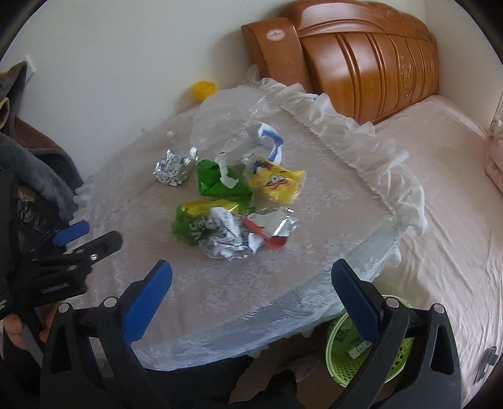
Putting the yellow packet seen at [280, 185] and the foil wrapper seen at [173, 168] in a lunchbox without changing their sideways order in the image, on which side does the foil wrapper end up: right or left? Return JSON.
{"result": "left"}

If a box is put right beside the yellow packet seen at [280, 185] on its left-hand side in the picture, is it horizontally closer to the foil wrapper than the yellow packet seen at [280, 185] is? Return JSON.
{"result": "yes"}

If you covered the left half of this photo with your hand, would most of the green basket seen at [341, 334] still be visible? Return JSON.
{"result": "yes"}

